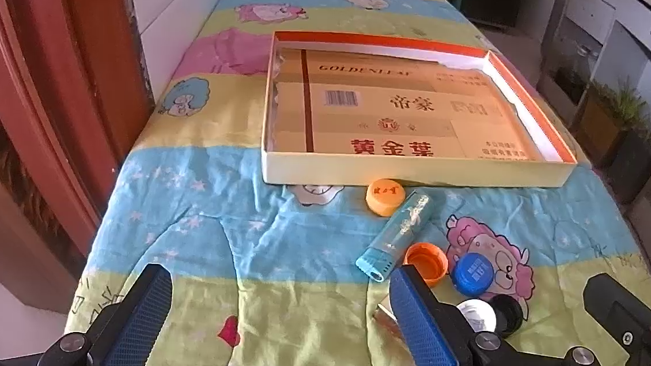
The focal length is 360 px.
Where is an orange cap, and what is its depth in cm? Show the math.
Location: (383, 193)
Opposite edges: (370, 184), (397, 207)
Size in the image = √((397 - 370)² + (207 - 184)²) = 35 px
Physical size ≈ 2.7 cm
Distance = focal length · physical size / size in the image = 360 · 2.7 / 35 = 27.8 cm
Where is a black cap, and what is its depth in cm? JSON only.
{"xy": [508, 311], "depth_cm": 18.7}
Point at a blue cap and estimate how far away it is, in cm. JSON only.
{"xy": [473, 272], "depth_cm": 20.8}
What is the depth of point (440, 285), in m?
0.217
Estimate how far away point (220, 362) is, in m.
0.182
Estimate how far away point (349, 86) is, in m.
0.369
